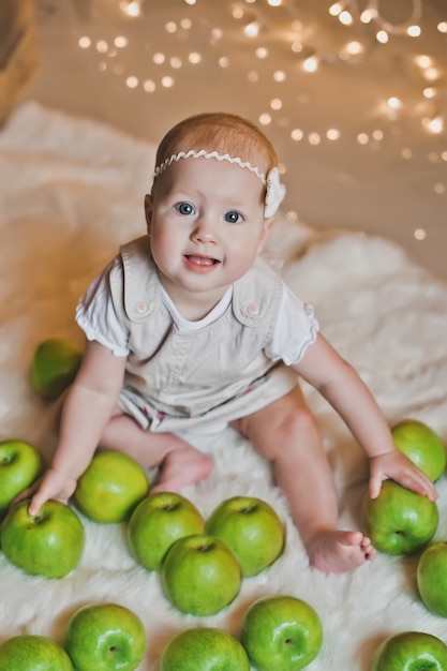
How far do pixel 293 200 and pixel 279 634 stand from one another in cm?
107

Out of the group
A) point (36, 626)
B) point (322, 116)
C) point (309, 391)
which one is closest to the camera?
point (36, 626)

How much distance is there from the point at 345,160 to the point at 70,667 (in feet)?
4.35

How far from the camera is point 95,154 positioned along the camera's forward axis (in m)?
2.03

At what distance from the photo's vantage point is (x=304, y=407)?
1456 mm

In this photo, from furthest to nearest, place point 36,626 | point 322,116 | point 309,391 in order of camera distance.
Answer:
point 322,116 > point 309,391 > point 36,626

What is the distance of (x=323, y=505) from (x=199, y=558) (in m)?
0.23

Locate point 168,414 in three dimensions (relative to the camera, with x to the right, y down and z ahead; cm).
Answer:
(-8, 11, 144)

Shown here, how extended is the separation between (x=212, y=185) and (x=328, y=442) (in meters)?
0.49

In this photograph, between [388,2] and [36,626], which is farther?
[388,2]

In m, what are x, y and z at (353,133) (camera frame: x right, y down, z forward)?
(0.28, -0.44, 2.17)

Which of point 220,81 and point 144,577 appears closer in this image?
point 144,577

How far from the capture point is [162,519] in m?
1.25

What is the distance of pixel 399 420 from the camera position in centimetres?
151

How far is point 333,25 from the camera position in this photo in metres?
2.27

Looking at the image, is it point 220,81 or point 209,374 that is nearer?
point 209,374

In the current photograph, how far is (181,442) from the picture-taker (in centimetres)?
145

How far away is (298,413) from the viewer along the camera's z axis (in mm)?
1437

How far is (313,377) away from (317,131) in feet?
3.18

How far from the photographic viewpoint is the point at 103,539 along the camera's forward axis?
133 cm

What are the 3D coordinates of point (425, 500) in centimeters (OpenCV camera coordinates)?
(26, 21, 130)

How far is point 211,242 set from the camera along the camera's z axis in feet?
3.81

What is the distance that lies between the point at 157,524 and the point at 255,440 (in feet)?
0.83
